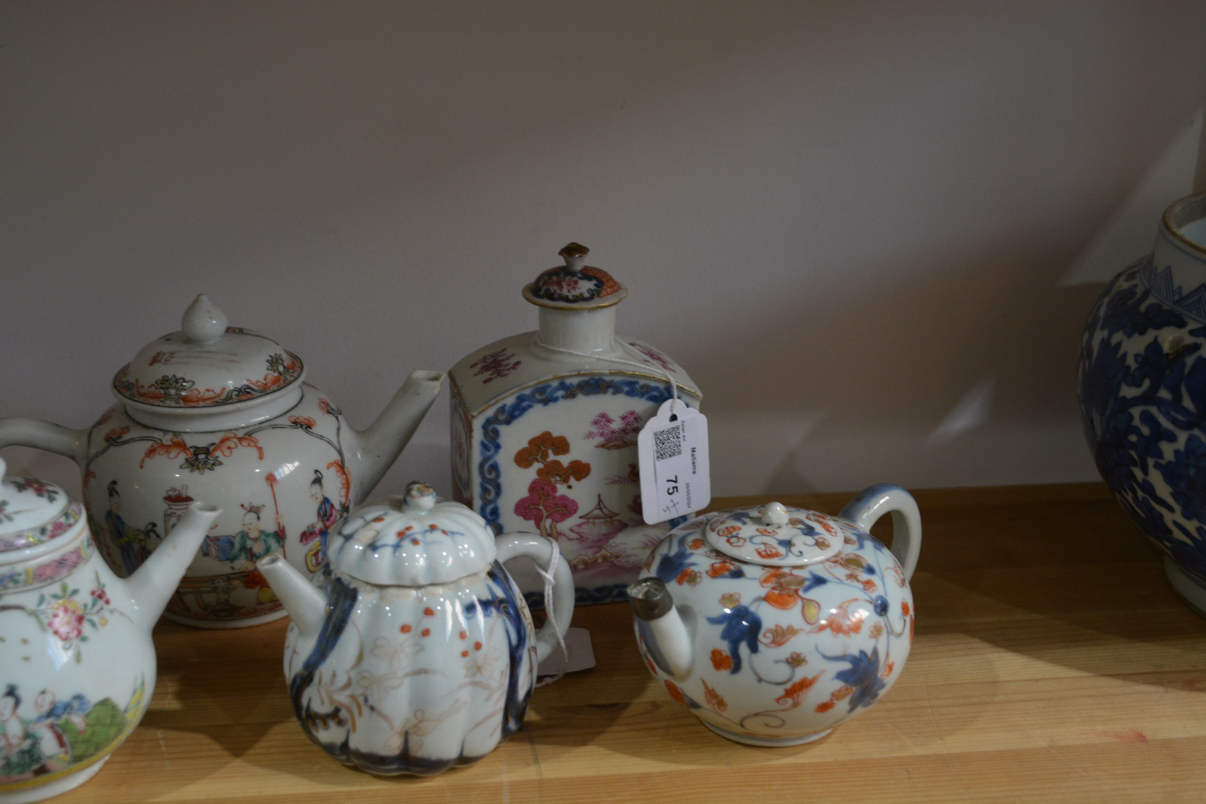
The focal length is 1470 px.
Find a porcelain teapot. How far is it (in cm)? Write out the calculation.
Position in the image: (416, 635)
Opposite edges: (315, 741), (513, 534)
Apparent span = sqrt((513 - 315)^2 + (741 - 534)^2) = 286 px
Real span: about 9.5 cm
Distance = focal length * real span / apparent span = 1470 * 9.5 / 286 = 48.8 cm
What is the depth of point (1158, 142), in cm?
66.3
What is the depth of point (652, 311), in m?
0.674
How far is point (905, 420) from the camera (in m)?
0.713
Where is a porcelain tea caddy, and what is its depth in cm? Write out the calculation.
Position in the image: (566, 428)
Opposite edges: (562, 250), (580, 601)
Apparent span = sqrt((580 - 562)^2 + (601 - 250)^2) = 351 px
Real span: about 13.7 cm
Distance = focal length * real span / apparent span = 1470 * 13.7 / 351 = 57.4 cm
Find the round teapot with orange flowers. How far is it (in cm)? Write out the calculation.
Position in the image: (781, 616)
Opposite edges: (645, 662), (916, 565)
Apparent span = sqrt((916 - 645)^2 + (662 - 565)^2) = 288 px
Real span: about 9.7 cm
Distance = focal length * real span / apparent span = 1470 * 9.7 / 288 = 49.5 cm
